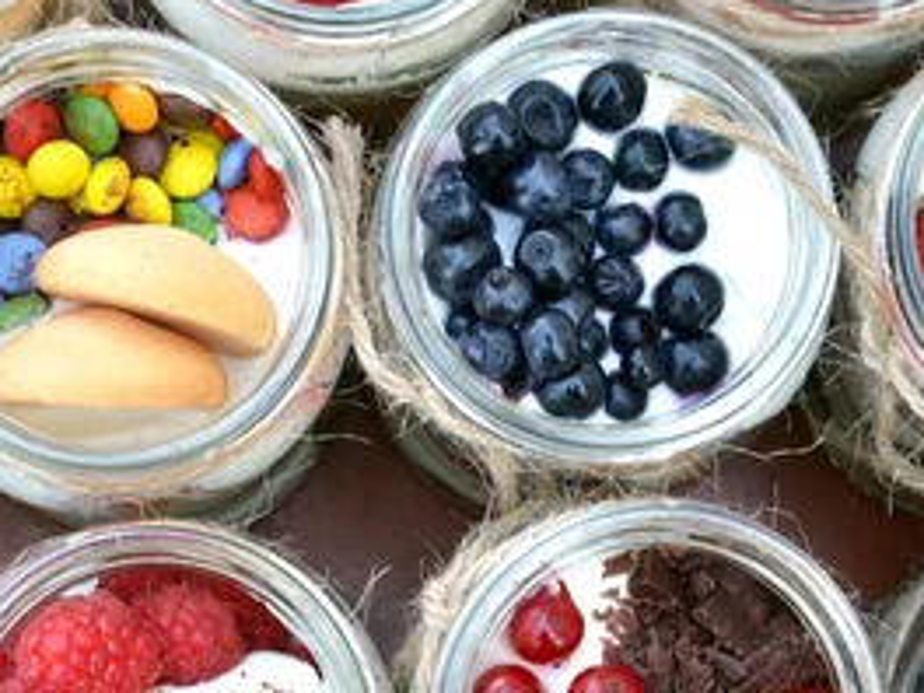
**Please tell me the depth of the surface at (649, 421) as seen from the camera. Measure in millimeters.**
395 millimeters

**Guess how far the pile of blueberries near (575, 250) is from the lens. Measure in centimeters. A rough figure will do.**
39 centimeters

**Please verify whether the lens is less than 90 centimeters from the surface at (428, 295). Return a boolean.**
true

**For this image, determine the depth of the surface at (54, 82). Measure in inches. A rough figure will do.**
16 inches

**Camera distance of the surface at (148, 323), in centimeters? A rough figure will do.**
39 centimeters

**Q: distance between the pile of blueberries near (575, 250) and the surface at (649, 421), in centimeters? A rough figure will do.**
3 centimeters

